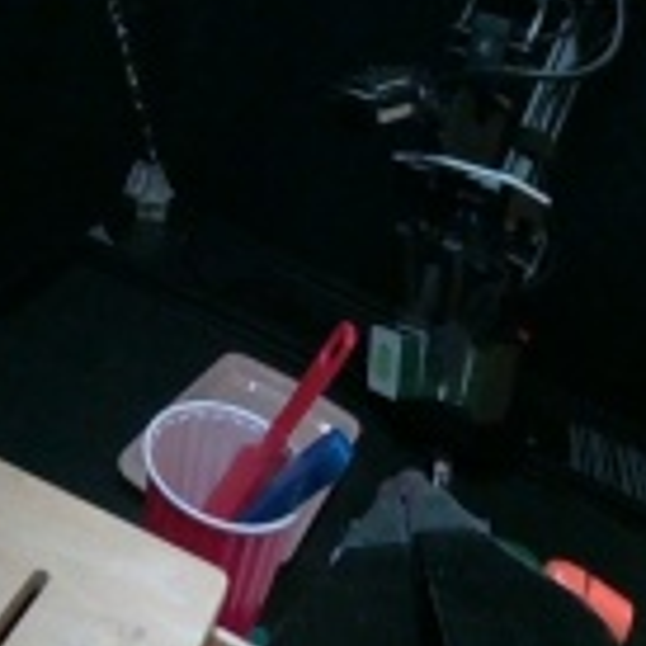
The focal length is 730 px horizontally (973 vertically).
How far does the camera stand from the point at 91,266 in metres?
0.805

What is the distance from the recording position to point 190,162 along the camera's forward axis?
1.003 meters

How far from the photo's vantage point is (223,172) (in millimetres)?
997

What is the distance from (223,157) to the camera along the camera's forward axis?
3.256 feet

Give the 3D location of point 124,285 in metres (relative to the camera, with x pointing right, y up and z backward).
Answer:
(-0.207, 0.028, -0.795)

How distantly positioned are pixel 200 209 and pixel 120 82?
0.184 metres

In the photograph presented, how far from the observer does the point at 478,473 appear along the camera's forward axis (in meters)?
0.717

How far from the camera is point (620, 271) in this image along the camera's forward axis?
90.3 centimetres

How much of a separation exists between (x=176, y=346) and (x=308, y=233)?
31.2cm

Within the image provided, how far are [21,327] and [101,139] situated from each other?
0.785ft

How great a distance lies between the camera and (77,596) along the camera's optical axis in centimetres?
30.7

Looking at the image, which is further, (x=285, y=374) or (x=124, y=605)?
(x=285, y=374)

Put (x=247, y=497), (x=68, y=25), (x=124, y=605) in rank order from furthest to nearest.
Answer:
1. (x=68, y=25)
2. (x=247, y=497)
3. (x=124, y=605)

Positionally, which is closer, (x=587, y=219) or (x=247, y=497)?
(x=247, y=497)

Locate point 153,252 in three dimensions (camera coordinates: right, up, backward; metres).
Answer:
(-0.194, 0.060, -0.870)

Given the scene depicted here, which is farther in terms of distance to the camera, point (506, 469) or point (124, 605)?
point (506, 469)

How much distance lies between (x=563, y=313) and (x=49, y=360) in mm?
622

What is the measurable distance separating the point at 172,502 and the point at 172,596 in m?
0.057

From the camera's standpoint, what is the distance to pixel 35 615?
0.970 feet

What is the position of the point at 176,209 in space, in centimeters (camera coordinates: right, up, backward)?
(-19.0, 11.0, -99.3)

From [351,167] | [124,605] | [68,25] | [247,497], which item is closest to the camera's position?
[124,605]

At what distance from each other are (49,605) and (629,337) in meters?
0.806

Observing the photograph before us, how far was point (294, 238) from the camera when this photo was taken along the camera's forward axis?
992 millimetres
